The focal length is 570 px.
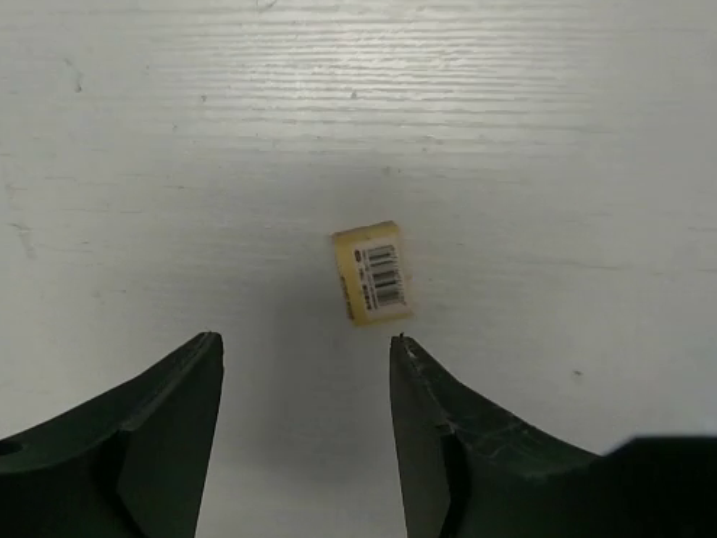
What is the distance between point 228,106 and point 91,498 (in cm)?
14.9

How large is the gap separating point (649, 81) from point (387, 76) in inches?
3.36

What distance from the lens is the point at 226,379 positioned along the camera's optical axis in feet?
0.70

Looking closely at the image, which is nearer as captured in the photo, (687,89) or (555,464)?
(555,464)

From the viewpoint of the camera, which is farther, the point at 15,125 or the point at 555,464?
the point at 15,125

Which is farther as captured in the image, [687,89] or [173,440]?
[687,89]

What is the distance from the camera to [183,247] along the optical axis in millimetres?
201

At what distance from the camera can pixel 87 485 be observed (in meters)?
0.07

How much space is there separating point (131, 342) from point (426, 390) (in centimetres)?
14.5

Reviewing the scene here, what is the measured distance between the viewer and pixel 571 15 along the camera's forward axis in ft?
0.61

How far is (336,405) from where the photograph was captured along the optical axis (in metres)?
0.22

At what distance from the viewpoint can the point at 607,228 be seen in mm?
202

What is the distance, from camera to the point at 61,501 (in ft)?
0.20

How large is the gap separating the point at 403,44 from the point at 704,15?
95 mm

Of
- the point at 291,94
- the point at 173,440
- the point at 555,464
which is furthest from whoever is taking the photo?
the point at 291,94

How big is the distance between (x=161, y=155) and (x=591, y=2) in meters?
0.15

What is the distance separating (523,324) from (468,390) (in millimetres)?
113

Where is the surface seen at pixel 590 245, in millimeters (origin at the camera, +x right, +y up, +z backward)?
(80, 8, -203)

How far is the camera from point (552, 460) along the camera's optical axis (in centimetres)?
7.0

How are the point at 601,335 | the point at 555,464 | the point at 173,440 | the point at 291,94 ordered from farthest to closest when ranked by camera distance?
the point at 601,335 > the point at 291,94 > the point at 173,440 > the point at 555,464

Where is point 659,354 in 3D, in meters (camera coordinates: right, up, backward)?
(0.110, -0.031, -0.212)

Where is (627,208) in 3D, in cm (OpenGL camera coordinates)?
(9.2, 2.1, -20.0)

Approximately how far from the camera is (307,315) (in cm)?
20.7
